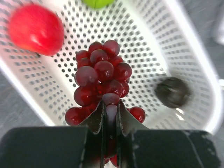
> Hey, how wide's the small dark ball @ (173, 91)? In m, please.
0.056
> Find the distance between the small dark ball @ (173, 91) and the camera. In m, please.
0.242
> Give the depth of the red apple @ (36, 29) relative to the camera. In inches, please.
8.0
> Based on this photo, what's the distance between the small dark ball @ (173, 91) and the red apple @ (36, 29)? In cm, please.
24.3
